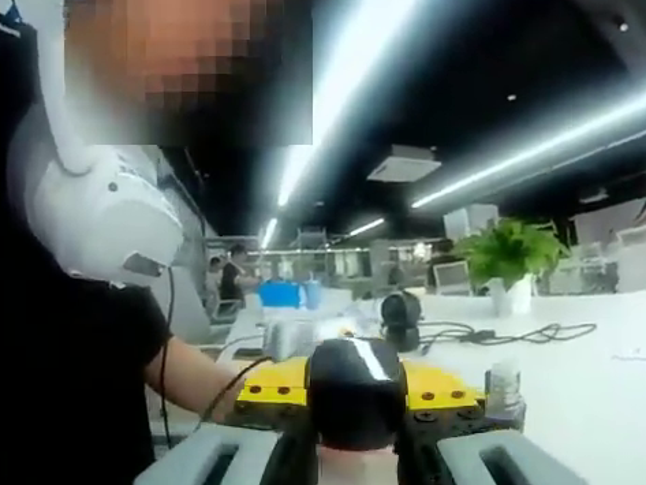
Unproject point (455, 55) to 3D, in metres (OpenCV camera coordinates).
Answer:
(1.156, -1.714, 2.037)

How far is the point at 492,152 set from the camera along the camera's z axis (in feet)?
11.892

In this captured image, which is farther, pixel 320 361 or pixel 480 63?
pixel 480 63

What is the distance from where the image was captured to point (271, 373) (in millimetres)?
94

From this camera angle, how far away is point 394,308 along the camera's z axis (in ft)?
2.210

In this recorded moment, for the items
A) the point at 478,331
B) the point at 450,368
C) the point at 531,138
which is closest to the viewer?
the point at 450,368

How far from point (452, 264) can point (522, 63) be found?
2.667m

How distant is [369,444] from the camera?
8.2 centimetres

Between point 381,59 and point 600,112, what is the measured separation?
2.814 metres

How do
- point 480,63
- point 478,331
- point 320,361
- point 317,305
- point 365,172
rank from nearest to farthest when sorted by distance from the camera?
point 320,361 < point 478,331 < point 317,305 < point 480,63 < point 365,172

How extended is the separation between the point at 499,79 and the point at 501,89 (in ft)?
0.589

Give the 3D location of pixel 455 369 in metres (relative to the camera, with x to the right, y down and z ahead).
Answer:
(0.208, 0.214, 0.408)

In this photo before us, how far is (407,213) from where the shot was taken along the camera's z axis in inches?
218.45

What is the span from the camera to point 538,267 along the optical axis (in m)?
0.708

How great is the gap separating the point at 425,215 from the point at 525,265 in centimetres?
491.3

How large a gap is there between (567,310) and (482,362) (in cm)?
43.2

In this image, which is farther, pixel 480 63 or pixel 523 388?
pixel 480 63

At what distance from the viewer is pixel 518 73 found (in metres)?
2.044

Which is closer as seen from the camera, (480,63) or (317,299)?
(317,299)

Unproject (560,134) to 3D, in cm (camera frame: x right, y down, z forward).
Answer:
(306.9, -139.7, 265.1)

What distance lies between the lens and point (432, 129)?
3322 millimetres

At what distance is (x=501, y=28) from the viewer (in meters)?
1.564

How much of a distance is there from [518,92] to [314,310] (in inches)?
119.80
